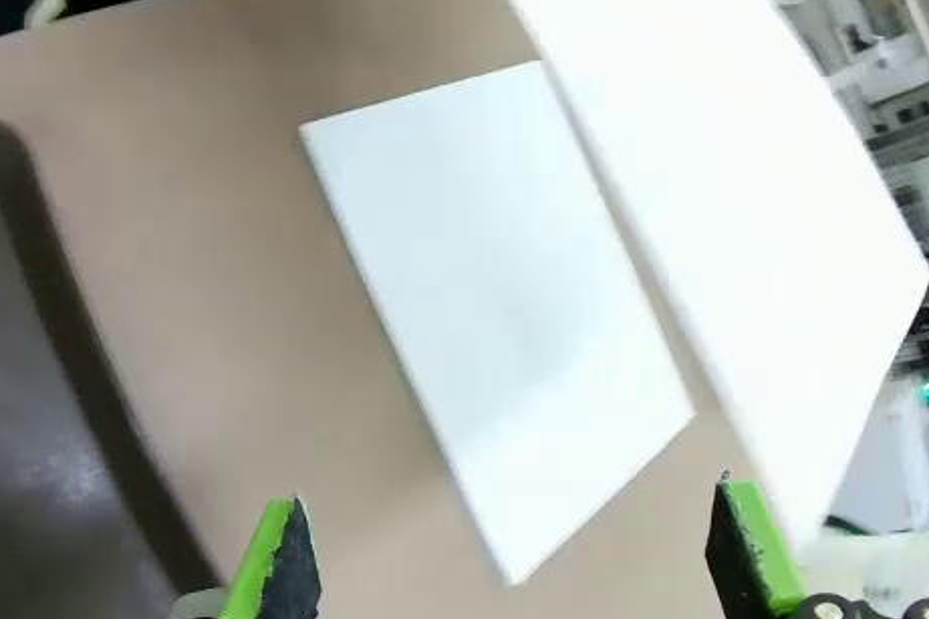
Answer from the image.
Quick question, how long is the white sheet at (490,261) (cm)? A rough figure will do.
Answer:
Around 30 cm long.
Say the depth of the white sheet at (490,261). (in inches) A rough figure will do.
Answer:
About 18 in from the camera.
